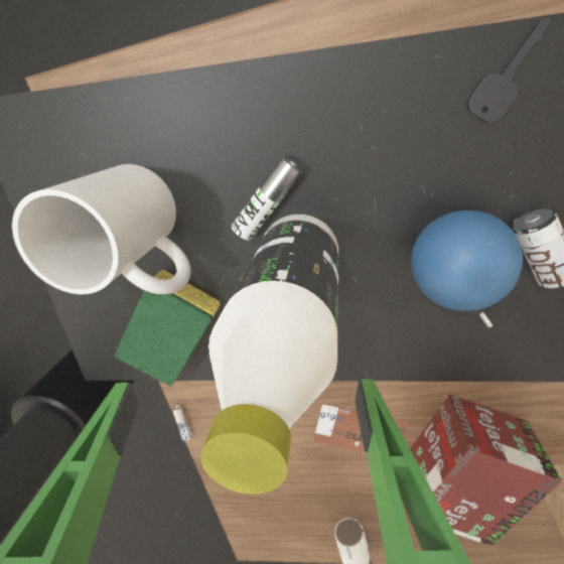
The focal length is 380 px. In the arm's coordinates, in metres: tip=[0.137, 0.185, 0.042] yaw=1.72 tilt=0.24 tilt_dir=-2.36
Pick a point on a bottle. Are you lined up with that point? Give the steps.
Bottle: pixel (273, 353)
Going straight down, the gripper lands at: (265, 329)
Offset right in the picture: about 0.004 m
Offset up in the picture: about -0.005 m
Picture right, in the arm's axes = (cos(yaw), sin(yaw)) = (cos(1.72), sin(1.72)) = (-0.149, 0.989)
Picture up, in the arm's axes = (-sin(yaw), cos(yaw)) = (-0.989, -0.149)
Move = offset right * picture right + offset up * picture up = 0.004 * (-0.149, 0.989) + (-0.005) * (-0.989, -0.149) = (0.004, 0.005) m
Target = tip + move = (0.137, 0.185) + (0.004, 0.005) = (0.141, 0.190) m
Distance to move = sqrt(0.004^2 + 0.005^2) = 0.006 m
Lined up (within 0.02 m)? 0.006 < 0.02, so yes
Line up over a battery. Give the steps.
Battery: pixel (267, 197)
Going straight down, the gripper lands at: (265, 329)
Offset right in the picture: about -0.022 m
Offset up in the picture: about 0.023 m
Picture right, in the arm's axes = (cos(yaw), sin(yaw)) = (cos(1.72), sin(1.72)) = (-0.149, 0.989)
Picture up, in the arm's axes = (-sin(yaw), cos(yaw)) = (-0.989, -0.149)
Move = offset right * picture right + offset up * picture up = -0.022 * (-0.149, 0.989) + 0.023 * (-0.989, -0.149) = (-0.019, -0.025) m
Target = tip + move = (0.137, 0.185) + (-0.019, -0.025) = (0.118, 0.160) m
Distance to move = sqrt((-0.019)^2 + (-0.025)^2) = 0.031 m
Lined up before the move (within 0.02 m)? 0.031 >= 0.02, so no
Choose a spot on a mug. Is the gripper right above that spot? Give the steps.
Mug: pixel (84, 243)
Going straight down, the gripper lands at: (265, 329)
Offset right in the picture: about -0.157 m
Offset up in the picture: about -0.008 m (as if seen from straight overhead; perspective puts the point's pixel above the landing spot)
Picture right, in the arm's axes = (cos(yaw), sin(yaw)) = (cos(1.72), sin(1.72)) = (-0.149, 0.989)
Picture up, in the arm's axes = (-sin(yaw), cos(yaw)) = (-0.989, -0.149)
Move = offset right * picture right + offset up * picture up = -0.157 * (-0.149, 0.989) + (-0.008) * (-0.989, -0.149) = (0.031, -0.154) m
Target = tip + move = (0.137, 0.185) + (0.031, -0.154) = (0.168, 0.031) m
Distance to move = sqrt(0.031^2 + (-0.154)^2) = 0.157 m
Lined up (within 0.02 m)? 0.157 >= 0.02, so no
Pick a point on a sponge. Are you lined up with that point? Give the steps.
Sponge: pixel (166, 330)
Going straight down, the gripper lands at: (265, 329)
Offset right in the picture: about -0.110 m
Offset up in the picture: about -0.089 m
Picture right, in the arm's axes = (cos(yaw), sin(yaw)) = (cos(1.72), sin(1.72)) = (-0.149, 0.989)
Picture up, in the arm's axes = (-sin(yaw), cos(yaw)) = (-0.989, -0.149)
Move = offset right * picture right + offset up * picture up = -0.110 * (-0.149, 0.989) + (-0.089) * (-0.989, -0.149) = (0.104, -0.096) m
Target = tip + move = (0.137, 0.185) + (0.104, -0.096) = (0.241, 0.089) m
Distance to move = sqrt(0.104^2 + (-0.096)^2) = 0.142 m
Lined up (within 0.02 m)? 0.142 >= 0.02, so no
